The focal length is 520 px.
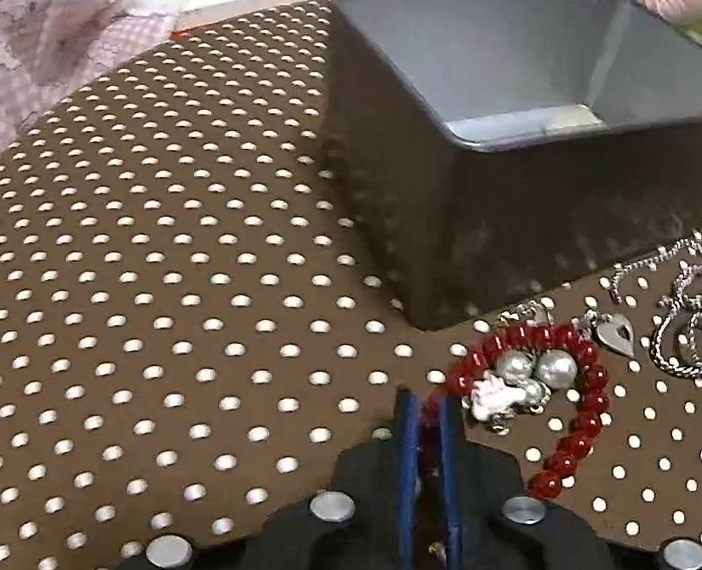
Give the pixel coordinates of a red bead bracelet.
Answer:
(584, 409)

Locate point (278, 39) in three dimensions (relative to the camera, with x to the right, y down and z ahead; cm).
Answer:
(-4.4, -13.6, 26.8)

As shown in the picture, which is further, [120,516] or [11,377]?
[11,377]

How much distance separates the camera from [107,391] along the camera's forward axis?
13.8 cm

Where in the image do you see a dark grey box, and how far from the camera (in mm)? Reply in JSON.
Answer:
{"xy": [511, 205], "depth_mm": 120}

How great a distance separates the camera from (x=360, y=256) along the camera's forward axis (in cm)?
17.3

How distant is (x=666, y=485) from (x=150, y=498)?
14.2cm

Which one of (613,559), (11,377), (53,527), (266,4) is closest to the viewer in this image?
(613,559)

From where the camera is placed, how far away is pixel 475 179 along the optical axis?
10.8cm

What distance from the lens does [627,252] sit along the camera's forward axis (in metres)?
0.17

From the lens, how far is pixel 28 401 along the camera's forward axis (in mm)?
134

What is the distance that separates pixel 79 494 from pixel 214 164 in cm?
13.2

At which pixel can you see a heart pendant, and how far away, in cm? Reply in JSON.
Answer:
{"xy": [622, 334], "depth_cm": 15.4}

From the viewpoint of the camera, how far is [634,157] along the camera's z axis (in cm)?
12.3

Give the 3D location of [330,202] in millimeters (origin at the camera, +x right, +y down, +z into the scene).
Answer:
(-8, -30, 188)

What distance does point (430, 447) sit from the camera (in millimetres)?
123

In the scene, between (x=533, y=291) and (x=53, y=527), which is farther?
(x=533, y=291)

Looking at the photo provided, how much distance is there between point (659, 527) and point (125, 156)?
0.23 meters

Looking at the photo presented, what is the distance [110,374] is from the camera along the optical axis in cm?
14.2

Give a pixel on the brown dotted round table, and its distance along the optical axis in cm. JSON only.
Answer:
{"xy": [128, 324], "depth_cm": 15.3}

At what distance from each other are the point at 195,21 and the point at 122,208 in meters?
1.04
